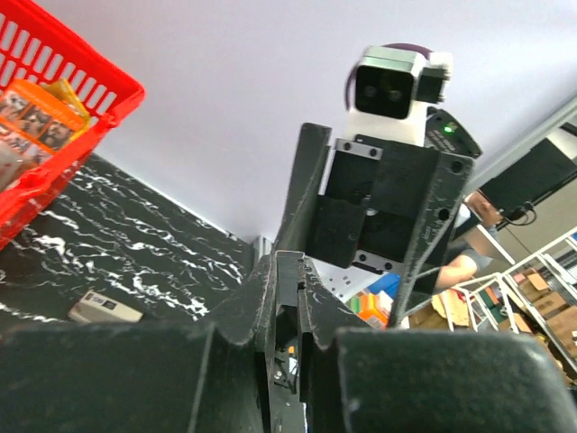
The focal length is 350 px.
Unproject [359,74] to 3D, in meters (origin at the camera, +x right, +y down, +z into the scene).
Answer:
(0.048, -0.101, 0.244)

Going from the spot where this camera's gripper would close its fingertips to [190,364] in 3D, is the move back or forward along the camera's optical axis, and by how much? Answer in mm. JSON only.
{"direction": "back", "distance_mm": 110}

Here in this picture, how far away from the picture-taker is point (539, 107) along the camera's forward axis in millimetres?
763

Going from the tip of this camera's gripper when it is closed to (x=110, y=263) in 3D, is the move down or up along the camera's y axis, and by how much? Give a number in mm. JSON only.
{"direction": "down", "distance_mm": 54}

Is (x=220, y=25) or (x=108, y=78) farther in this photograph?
(x=220, y=25)

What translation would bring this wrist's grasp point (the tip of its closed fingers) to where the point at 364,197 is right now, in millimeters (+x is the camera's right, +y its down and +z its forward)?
(59, -37, 120)

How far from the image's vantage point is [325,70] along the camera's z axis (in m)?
0.711

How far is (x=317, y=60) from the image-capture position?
70.0cm

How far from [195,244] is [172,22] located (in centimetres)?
43.5

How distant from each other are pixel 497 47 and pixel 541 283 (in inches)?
118.17

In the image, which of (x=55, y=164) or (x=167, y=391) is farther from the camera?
(x=55, y=164)

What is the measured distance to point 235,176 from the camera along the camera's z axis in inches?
33.04

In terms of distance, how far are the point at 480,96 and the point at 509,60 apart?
8.2 cm

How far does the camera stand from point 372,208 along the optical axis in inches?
10.26

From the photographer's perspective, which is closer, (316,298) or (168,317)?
(316,298)

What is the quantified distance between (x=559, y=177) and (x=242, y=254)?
0.883m

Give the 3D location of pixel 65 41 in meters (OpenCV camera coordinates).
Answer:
(-0.312, -0.247, 0.482)

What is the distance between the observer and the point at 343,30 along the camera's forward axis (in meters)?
0.669

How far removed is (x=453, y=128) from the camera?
300 mm

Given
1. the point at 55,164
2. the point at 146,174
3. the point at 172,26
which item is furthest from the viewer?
the point at 146,174

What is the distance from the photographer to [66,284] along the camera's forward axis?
504mm

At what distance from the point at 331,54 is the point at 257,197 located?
36.8 cm

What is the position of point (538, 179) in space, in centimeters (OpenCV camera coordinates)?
(69.8, -11.2, 97.6)

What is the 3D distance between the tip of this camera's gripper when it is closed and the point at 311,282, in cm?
3.9

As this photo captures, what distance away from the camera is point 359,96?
259 mm

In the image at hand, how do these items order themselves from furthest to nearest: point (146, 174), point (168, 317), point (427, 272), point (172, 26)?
point (146, 174), point (172, 26), point (168, 317), point (427, 272)

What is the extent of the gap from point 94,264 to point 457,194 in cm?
54.2
